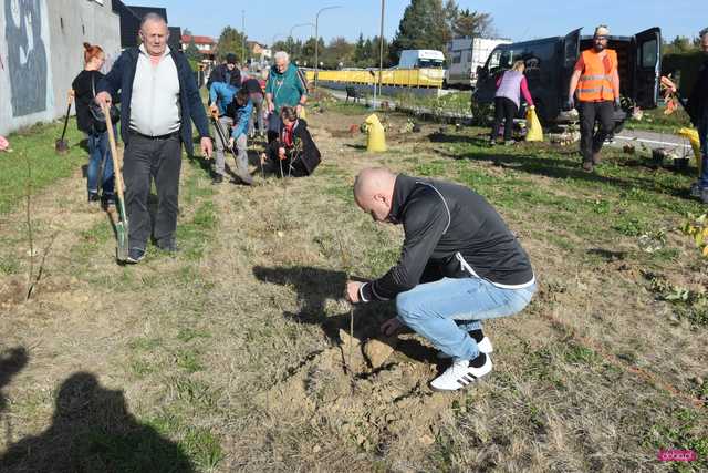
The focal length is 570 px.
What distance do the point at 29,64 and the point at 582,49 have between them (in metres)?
12.4

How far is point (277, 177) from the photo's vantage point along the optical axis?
8.59 meters

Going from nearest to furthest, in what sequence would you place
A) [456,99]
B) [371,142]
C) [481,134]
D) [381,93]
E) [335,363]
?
1. [335,363]
2. [371,142]
3. [481,134]
4. [456,99]
5. [381,93]

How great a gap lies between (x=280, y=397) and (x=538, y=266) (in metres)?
2.83

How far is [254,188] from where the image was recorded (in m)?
7.88

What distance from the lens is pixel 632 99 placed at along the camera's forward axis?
11.0 m

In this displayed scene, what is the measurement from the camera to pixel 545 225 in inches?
241

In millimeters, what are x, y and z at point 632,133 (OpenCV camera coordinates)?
(7406, -2739, 15203)

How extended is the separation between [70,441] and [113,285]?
192cm

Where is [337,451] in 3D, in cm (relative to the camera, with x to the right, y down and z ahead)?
(-7, 98, 260)

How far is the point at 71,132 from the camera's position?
12.7 metres

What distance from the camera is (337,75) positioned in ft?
154

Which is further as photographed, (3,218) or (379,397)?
(3,218)

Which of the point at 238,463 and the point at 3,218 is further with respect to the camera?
the point at 3,218

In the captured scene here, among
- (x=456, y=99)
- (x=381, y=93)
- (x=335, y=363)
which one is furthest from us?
(x=381, y=93)

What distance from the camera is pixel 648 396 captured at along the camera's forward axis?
300cm

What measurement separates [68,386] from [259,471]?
1242mm

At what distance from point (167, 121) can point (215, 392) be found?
8.34 feet

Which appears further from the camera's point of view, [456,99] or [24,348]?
[456,99]

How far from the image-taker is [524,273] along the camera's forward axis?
2877 mm

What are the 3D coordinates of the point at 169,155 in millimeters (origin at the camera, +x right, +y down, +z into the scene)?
(-1555, -682, 4820)

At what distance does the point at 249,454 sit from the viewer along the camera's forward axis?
8.43ft

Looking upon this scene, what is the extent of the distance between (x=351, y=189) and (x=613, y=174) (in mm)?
4107
